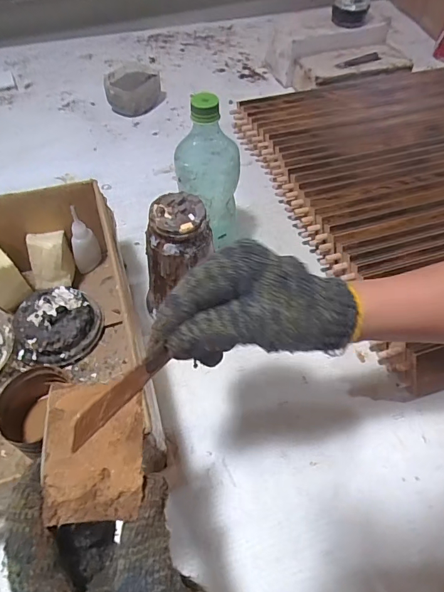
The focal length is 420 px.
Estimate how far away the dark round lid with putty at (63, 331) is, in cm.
48.3
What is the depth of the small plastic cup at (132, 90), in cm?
80.0
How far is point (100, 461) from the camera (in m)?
0.221
